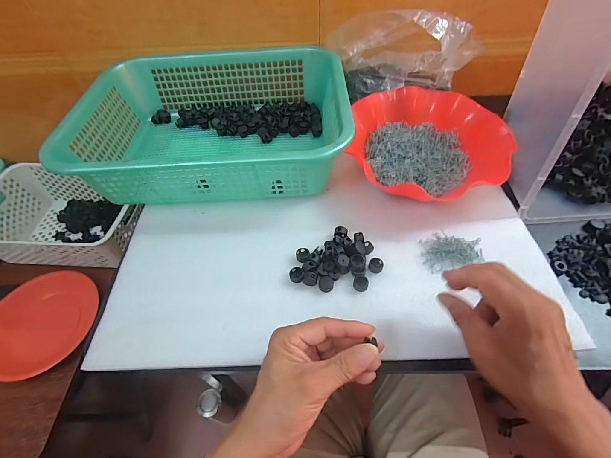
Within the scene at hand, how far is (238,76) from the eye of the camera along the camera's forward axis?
559 millimetres

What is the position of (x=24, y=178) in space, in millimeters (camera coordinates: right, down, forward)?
(-644, -115, 708)

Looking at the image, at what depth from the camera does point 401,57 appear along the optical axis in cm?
45.5

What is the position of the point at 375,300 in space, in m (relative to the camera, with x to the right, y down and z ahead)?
(0.080, 0.082, 0.354)

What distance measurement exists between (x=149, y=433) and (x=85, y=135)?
0.881 metres

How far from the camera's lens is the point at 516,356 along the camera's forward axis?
0.771 ft

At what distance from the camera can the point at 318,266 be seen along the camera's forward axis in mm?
370

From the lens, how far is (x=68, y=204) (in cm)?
75.2

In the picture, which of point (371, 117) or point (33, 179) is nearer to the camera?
point (371, 117)

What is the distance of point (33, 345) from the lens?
0.553 meters

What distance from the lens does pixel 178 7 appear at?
494mm

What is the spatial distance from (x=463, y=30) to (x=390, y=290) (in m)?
0.408

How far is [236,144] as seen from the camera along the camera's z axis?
1.715ft

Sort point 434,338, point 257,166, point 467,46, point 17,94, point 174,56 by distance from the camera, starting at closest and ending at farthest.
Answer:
point 434,338 → point 257,166 → point 467,46 → point 174,56 → point 17,94

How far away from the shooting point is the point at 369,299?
0.356 m

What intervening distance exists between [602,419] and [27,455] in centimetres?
70.4

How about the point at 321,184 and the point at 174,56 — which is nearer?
the point at 321,184

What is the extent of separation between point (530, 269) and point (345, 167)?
277mm

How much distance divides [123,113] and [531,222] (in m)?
0.652

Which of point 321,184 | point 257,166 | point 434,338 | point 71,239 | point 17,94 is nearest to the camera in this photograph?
point 434,338

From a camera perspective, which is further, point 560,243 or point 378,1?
point 378,1

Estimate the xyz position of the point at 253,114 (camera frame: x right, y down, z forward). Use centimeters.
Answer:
(-9.4, -20.5, 55.4)

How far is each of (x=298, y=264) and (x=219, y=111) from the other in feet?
1.160
